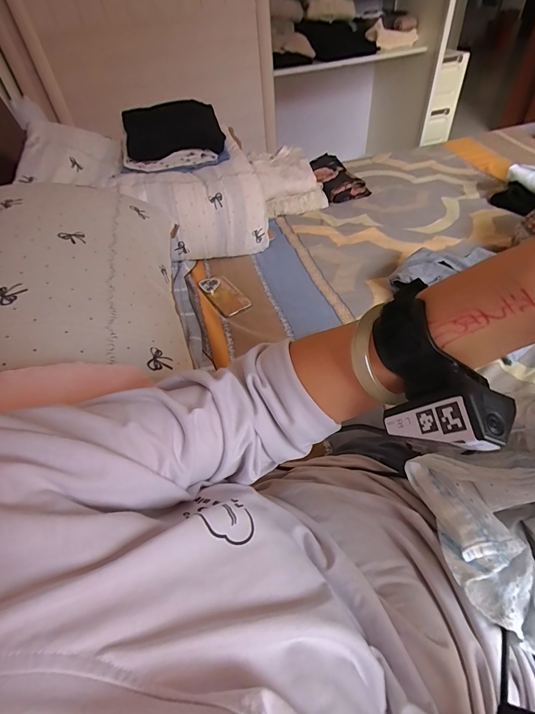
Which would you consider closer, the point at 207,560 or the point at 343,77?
the point at 207,560

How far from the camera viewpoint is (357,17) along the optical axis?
167.6cm

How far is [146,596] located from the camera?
0.18m

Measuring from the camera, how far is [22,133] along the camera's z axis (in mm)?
1072

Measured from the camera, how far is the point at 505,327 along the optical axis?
17.1 centimetres

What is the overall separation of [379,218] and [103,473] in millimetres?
1161

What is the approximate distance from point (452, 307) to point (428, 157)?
1508 mm

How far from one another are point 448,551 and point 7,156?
52.35 inches

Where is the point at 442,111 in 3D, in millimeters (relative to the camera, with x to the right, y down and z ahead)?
(929, -1304, 1866)

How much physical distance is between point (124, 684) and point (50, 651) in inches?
1.40

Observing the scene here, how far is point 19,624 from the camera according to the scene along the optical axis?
0.471 ft

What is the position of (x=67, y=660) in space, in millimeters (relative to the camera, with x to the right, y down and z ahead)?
(-83, 127, 147)

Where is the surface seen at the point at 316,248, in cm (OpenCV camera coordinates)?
(13.8, -30.8, 99.7)

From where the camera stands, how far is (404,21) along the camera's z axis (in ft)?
5.47

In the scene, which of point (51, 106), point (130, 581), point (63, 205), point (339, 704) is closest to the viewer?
point (130, 581)

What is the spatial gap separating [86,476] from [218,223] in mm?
847

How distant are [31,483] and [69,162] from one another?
101.4cm

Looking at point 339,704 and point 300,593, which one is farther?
point 300,593

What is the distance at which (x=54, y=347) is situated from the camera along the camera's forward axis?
431mm

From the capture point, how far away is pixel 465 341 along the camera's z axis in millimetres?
188

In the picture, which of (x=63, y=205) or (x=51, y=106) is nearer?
(x=63, y=205)

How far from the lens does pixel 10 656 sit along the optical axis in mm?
138

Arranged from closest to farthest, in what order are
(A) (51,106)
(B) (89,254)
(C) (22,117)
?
(B) (89,254), (C) (22,117), (A) (51,106)
